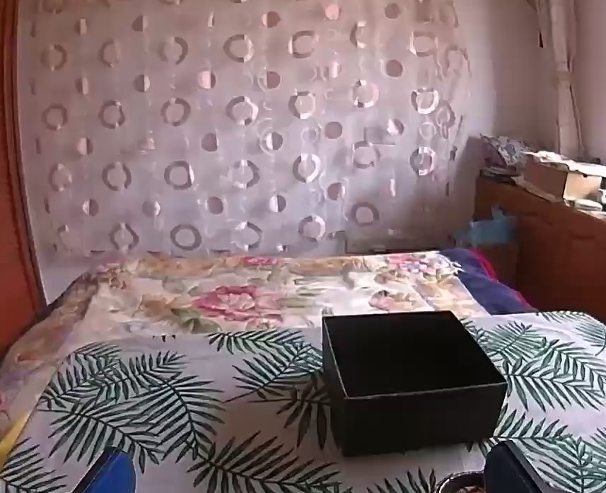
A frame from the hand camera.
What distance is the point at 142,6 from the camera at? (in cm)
Depth: 184.1cm.
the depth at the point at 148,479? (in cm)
Maybe 26.9cm.
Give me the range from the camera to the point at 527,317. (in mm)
511mm, roughly.
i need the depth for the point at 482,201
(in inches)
88.6in.
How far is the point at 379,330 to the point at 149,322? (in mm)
857mm or so.
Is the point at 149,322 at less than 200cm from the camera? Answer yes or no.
yes
